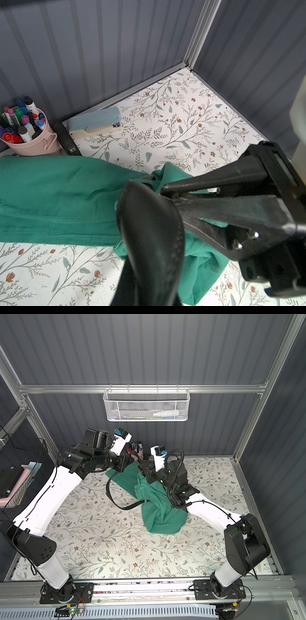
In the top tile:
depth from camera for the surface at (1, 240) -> 34.0 centimeters or so.
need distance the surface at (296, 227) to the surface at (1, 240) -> About 47.9 centimeters, straight-line.
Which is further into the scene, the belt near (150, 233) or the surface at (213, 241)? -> The surface at (213, 241) is farther.
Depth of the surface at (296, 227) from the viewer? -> That's 10.8 centimeters.
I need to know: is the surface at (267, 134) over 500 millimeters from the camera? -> Yes
